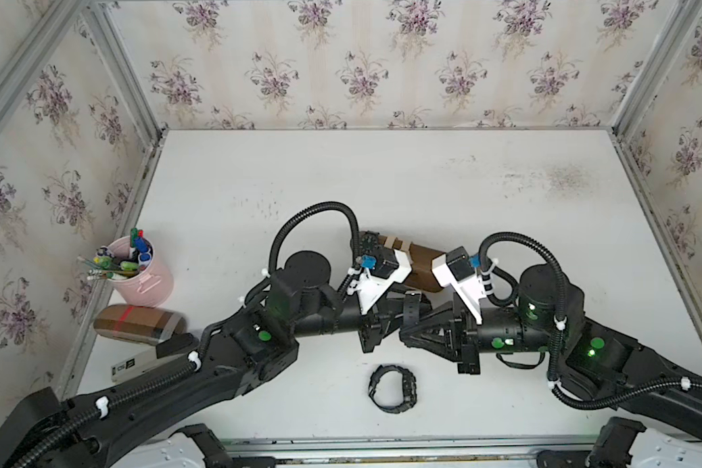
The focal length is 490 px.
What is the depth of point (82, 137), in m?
0.966
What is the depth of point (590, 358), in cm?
56.7
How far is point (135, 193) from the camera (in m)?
1.152
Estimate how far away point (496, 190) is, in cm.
110.9
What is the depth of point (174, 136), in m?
1.218
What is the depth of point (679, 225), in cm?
106.8
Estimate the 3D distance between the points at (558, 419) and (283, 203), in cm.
66.6
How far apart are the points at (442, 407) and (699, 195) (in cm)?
67.9
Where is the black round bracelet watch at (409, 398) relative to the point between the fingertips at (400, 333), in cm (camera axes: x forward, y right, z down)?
12.6, 2.1, 14.2
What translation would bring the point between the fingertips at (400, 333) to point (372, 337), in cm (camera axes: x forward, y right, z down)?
-3.2, -3.6, -0.6
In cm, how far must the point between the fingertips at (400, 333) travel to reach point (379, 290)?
7.6
